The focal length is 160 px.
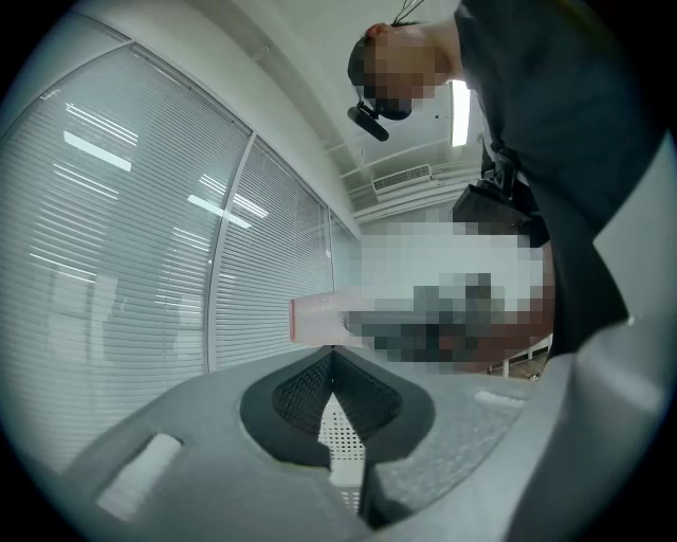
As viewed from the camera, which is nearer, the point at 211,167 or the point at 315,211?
the point at 211,167

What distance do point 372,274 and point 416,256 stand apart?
2.521ft

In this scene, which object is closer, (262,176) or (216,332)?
(216,332)

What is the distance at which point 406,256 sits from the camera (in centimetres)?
248.9

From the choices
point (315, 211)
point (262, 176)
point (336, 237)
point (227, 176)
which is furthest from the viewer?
point (336, 237)

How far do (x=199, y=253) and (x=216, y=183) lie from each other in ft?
1.272

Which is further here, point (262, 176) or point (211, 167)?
point (262, 176)

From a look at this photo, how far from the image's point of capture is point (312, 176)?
1566 millimetres

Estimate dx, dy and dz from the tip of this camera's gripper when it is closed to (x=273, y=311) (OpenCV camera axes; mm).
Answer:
(-374, 180, 728)

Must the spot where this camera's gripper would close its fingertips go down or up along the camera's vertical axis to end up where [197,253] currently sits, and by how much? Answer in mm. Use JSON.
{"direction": "up", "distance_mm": 123}

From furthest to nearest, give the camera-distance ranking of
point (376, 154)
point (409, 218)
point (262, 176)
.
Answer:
point (409, 218)
point (376, 154)
point (262, 176)

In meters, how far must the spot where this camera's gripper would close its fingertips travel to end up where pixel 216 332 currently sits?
0.697

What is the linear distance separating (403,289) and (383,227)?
119.7 centimetres

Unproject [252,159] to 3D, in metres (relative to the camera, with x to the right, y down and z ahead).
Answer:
(-0.583, -0.747, 0.868)

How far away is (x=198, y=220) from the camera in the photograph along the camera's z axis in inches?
21.63

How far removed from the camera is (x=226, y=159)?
694 millimetres

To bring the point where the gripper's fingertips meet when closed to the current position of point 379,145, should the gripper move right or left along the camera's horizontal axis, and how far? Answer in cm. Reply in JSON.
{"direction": "right", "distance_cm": 60.4}

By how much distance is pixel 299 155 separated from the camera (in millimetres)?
1403

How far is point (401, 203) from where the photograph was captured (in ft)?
7.660

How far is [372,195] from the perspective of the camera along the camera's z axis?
2768mm

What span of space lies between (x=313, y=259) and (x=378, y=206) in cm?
169.5

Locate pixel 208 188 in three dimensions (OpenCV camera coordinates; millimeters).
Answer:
(-635, -397, 601)

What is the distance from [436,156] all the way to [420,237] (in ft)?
4.687

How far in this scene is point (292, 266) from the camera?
3.479 ft

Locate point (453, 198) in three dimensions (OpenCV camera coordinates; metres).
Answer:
(1.780, -1.116, 2.047)

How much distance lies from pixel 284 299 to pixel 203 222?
0.594m

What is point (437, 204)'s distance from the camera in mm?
2503
